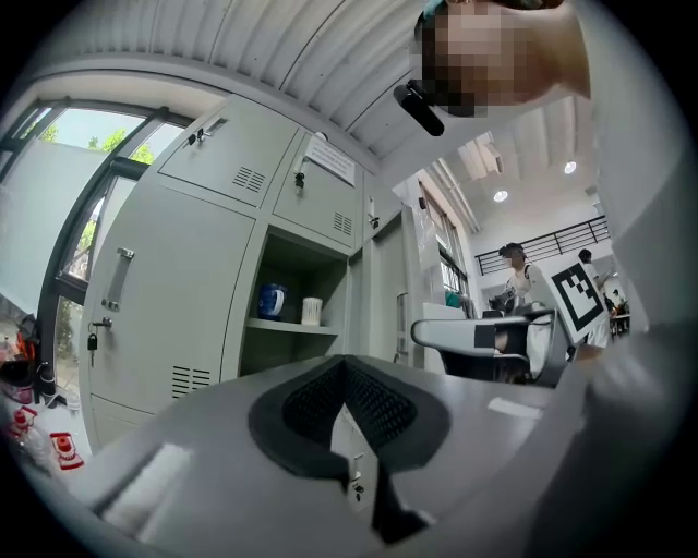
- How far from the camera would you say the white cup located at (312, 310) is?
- Roughly 17.5 inches
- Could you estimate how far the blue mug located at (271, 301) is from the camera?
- Roughly 14.9 inches
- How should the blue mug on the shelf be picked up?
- Grip it gently by its handle or around its body and keep it upright as you lift it clear of the shelf.
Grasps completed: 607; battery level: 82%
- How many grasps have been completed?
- 607 grasps
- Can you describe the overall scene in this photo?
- A fisheye view shows a bright room with pale grey-green metal lockers, including an open compartment holding two drinking vessels. A black gripper is in the foreground, and a window is on the left. On the right, people stand in a larger space with a white wall, ceiling lights and a black railing.
